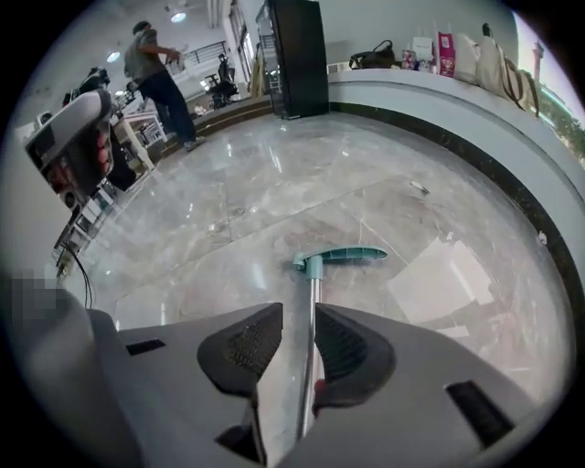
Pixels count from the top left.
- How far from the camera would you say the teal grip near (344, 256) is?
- 18 cm
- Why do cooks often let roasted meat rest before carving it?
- Resting helps the meat hold on to its juices when it is cut.
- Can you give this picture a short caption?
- A robot gripper holds a metal rod with a teal end above a shiny tiled floor.
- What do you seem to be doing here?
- You seem to be holding a long-handled tool over the floor, perhaps to clean it or pick something up.
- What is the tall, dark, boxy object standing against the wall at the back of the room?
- It looks like a tall black cabinet or a fridge.
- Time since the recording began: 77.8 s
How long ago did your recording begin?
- Your recording began 77.8 seconds ago.
